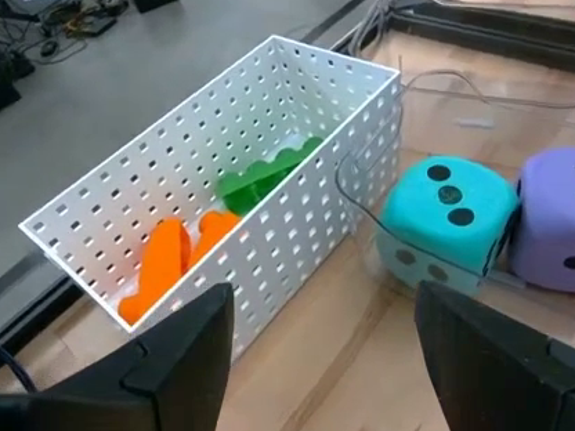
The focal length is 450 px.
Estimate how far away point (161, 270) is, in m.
0.379
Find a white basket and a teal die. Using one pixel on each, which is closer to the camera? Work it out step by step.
White basket: pixel (297, 91), depth ~ 46.3 cm
Teal die: pixel (454, 202), depth ~ 31.4 cm
Compare the depths: 31.4 < 46.3
Closer to the camera: teal die
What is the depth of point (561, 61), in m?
0.511
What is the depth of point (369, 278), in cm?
38.4
